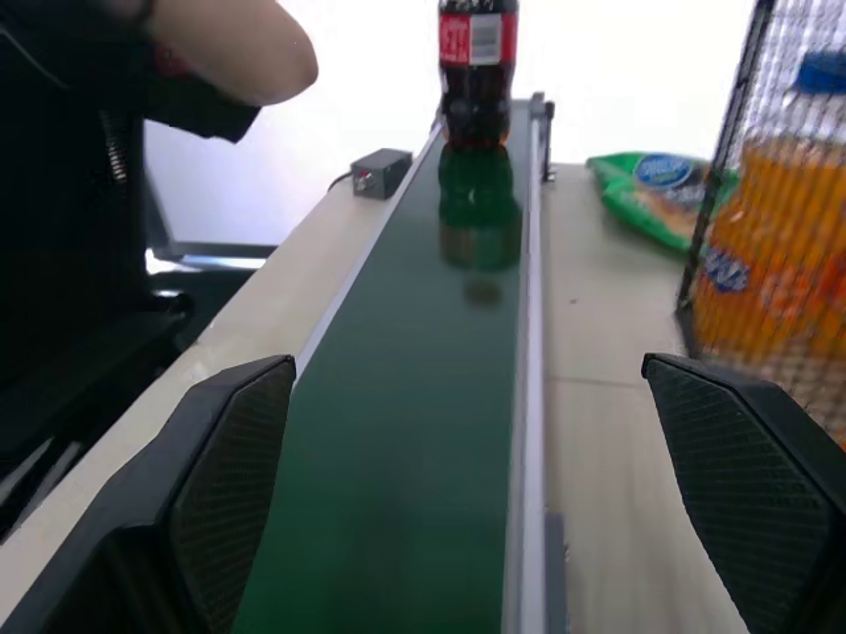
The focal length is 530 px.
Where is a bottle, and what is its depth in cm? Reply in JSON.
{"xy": [477, 27], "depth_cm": 37.6}
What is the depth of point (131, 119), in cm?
56.7
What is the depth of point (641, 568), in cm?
20.4
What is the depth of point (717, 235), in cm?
28.1
